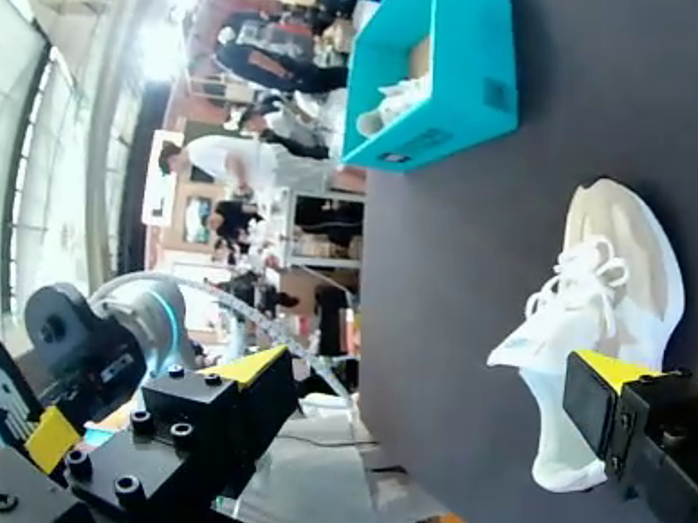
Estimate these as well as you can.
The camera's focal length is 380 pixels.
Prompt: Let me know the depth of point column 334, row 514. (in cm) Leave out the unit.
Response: 91.2

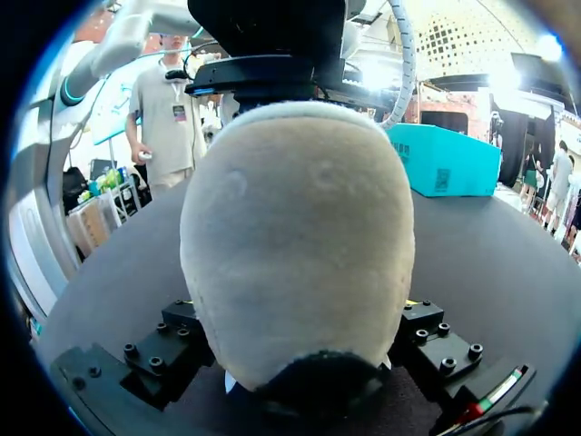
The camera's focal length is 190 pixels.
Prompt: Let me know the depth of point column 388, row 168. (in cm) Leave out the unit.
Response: 4.7

